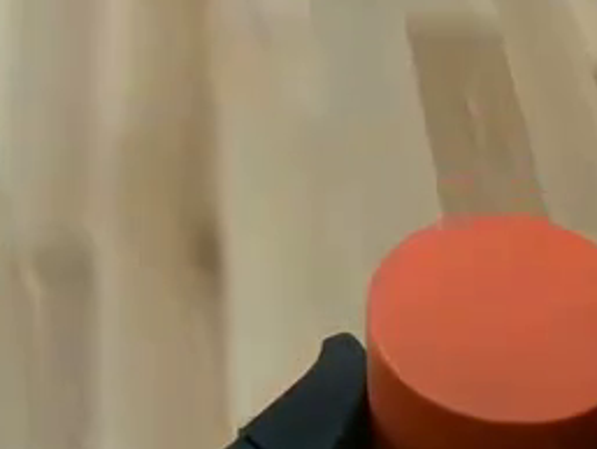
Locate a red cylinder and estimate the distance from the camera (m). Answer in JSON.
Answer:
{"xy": [502, 401], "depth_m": 0.069}

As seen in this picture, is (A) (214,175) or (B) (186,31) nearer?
(A) (214,175)

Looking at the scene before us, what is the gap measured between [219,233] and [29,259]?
6.6 cm

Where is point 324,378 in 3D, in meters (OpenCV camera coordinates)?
(0.003, 0.018, 0.090)

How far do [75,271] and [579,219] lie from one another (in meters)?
0.20

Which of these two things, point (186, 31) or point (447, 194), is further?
point (186, 31)

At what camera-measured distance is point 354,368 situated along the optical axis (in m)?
0.09

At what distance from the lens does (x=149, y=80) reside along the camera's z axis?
321 millimetres

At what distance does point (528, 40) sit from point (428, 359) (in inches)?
12.44

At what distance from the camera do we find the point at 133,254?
282mm

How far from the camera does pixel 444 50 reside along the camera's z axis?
13.63 inches

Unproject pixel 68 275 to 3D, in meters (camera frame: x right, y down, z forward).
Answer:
(-0.079, 0.018, 0.276)

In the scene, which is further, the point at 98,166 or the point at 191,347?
the point at 98,166

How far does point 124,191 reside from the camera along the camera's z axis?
0.29m

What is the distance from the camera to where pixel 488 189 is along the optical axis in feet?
1.02

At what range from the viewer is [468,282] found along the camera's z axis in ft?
0.26

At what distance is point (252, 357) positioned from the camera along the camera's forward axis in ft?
0.87
